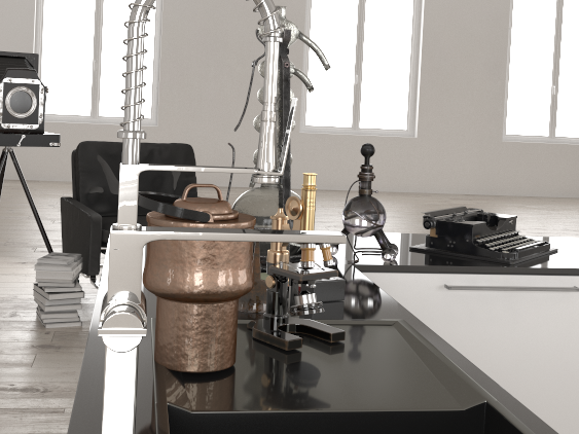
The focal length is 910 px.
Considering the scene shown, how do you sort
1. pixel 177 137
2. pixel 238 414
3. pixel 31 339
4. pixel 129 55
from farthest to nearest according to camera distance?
pixel 177 137
pixel 31 339
pixel 238 414
pixel 129 55

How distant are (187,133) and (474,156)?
433 cm

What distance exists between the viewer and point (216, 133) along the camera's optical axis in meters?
13.0

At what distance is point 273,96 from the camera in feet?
3.40

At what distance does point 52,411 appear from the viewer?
12.3ft

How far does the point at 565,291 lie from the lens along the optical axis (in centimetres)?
248

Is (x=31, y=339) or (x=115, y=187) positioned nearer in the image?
(x=31, y=339)

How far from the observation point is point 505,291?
245cm

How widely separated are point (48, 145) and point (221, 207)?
4457mm

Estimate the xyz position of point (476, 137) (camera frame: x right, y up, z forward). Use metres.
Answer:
(2.83, 1.20, 13.66)

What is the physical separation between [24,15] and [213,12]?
2.61 meters

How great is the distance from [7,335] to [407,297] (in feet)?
9.94

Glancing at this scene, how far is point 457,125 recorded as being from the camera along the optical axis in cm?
1358

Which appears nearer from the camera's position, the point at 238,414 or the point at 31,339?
the point at 238,414

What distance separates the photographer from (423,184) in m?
13.6

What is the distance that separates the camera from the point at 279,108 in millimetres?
2278

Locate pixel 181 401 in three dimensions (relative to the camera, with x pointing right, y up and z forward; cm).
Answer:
(-15, -25, 128)

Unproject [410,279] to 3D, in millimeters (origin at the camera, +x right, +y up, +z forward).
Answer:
(318, -161, 2406)

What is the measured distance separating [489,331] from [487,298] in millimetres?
89

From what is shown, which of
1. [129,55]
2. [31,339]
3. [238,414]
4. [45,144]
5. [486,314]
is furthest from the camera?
[45,144]

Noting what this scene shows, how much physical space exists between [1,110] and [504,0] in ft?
32.1

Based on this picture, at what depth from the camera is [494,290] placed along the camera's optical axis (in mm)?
2447

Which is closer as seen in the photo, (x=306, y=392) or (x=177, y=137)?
(x=306, y=392)
